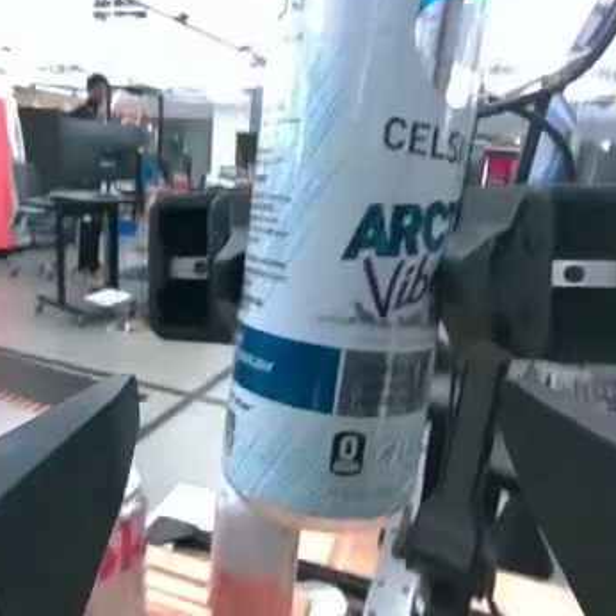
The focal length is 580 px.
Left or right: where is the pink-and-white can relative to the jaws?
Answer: Left
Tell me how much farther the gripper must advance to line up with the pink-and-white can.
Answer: Roughly 192 mm
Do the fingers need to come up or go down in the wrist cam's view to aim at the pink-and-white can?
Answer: Down
